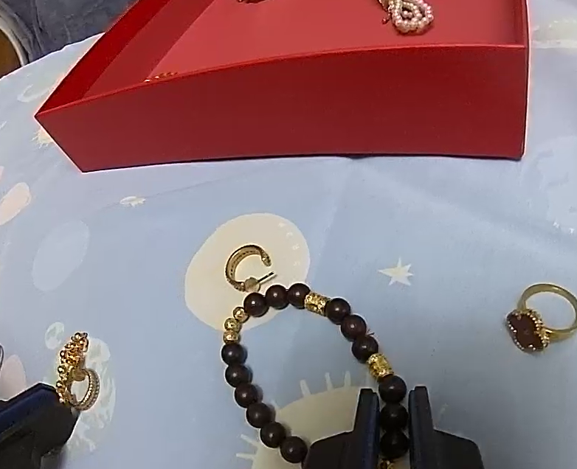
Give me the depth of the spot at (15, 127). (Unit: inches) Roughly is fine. Maybe 14 inches.
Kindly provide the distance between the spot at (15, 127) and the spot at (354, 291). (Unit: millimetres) Roughly 373 millimetres in a straight line.
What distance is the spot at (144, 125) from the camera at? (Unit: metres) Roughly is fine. Estimated at 0.20 metres.
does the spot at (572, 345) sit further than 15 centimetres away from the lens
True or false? False
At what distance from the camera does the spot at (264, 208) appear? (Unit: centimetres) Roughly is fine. Approximately 18 centimetres.
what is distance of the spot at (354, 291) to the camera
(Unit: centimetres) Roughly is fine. 15 centimetres, roughly.
